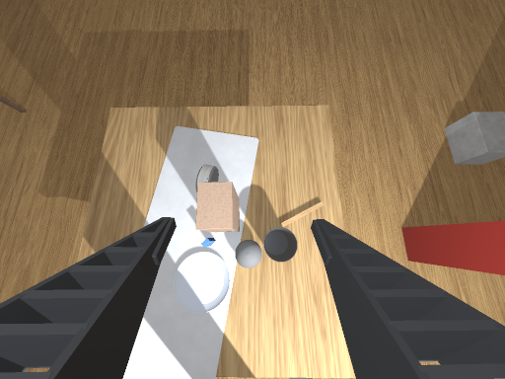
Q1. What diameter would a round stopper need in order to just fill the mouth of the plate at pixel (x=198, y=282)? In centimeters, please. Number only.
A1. 13.8

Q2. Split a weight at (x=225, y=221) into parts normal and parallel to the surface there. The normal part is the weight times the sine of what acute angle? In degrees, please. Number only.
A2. 90

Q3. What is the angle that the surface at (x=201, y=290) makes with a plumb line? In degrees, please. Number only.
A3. 90

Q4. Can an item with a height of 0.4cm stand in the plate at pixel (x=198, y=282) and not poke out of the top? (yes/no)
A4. Yes.

